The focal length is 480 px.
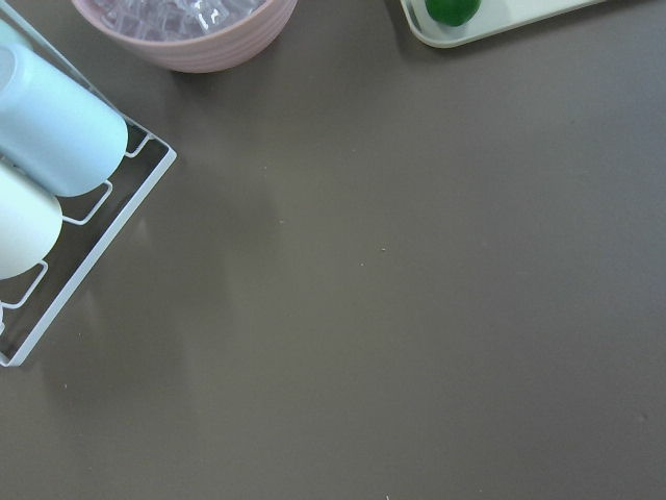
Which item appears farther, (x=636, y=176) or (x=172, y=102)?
(x=172, y=102)

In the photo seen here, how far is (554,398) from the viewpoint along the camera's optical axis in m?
0.37

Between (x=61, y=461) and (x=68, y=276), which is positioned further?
(x=68, y=276)

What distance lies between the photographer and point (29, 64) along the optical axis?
0.934ft

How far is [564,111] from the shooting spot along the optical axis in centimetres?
41.9

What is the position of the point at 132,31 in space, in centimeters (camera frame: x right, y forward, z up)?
(-15.9, 38.3, 17.5)

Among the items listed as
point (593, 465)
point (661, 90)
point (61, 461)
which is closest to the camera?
point (593, 465)

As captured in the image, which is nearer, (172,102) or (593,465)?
(593,465)

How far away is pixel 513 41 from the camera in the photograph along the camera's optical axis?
0.44 m

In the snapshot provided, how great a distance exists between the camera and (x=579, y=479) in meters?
0.36

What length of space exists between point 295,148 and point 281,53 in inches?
3.78

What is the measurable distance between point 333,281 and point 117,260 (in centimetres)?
19.0

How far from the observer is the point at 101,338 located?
40.9cm

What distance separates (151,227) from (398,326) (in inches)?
9.06

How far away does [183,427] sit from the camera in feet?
1.27

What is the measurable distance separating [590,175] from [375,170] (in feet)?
0.59

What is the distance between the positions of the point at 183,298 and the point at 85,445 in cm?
14.0

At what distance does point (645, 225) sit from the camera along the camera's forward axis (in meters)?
0.39

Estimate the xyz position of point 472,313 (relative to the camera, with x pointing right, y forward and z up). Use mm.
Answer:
(112, 390, -48)

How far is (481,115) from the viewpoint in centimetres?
42.4

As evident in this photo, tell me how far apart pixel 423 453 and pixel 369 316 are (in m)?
0.11

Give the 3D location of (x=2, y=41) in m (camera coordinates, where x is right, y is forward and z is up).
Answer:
(-0.226, 0.328, 0.145)

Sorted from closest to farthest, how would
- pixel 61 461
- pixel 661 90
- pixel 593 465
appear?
pixel 593 465 → pixel 61 461 → pixel 661 90
